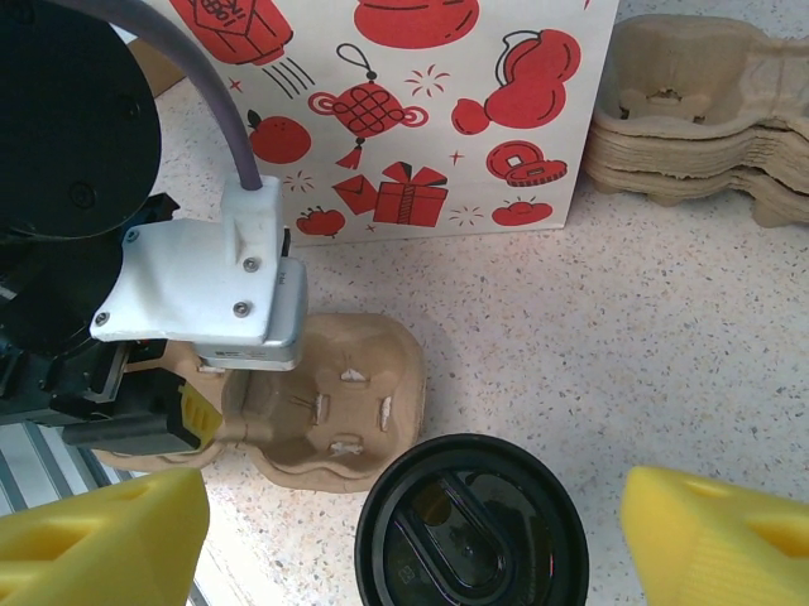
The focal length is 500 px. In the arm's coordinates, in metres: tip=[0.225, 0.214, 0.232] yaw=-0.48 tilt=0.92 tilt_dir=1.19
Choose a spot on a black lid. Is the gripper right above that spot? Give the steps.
Black lid: at (470, 530)
Where the gripper would land: (449, 521)
Offset right in the image ≈ 0.007 m
Offset up in the image ≈ -0.003 m
Image right, in the arm's axes = (cos(yaw), sin(yaw)) = (cos(-0.48), sin(-0.48)) = (0.887, -0.462)
Image up, in the arm's axes = (-sin(yaw), cos(yaw)) = (0.462, 0.887)
Move = offset right · image right + offset up · image up = 0.007 · (0.887, -0.462) + (-0.003) · (0.462, 0.887) = (0.005, -0.006) m
Target = tip + move = (0.225, 0.214) + (0.005, -0.006) = (0.230, 0.208) m
Length of the move = √(0.005² + (-0.006)²) = 0.008 m
Lined up (within 0.02 m)? 0.008 < 0.02, so yes
